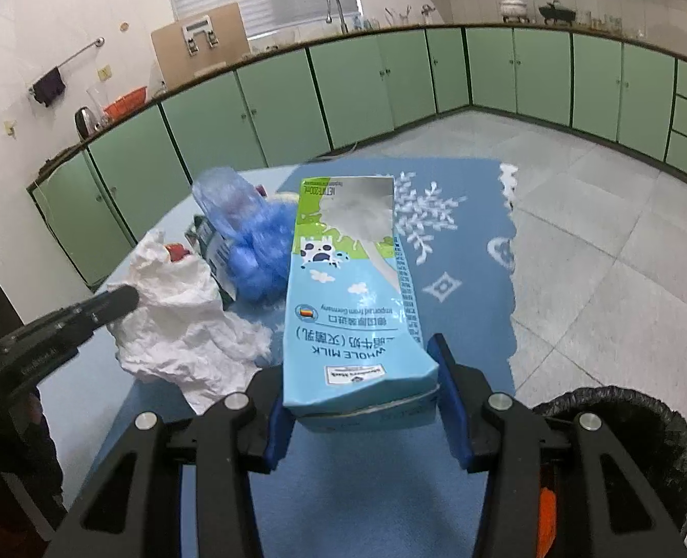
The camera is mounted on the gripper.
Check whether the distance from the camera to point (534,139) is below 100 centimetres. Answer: no
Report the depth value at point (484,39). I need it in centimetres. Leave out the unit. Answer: 166.7
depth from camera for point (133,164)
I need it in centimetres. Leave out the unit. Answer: 126.2
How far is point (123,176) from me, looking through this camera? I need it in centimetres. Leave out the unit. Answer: 125.0
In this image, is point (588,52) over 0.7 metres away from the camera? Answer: yes
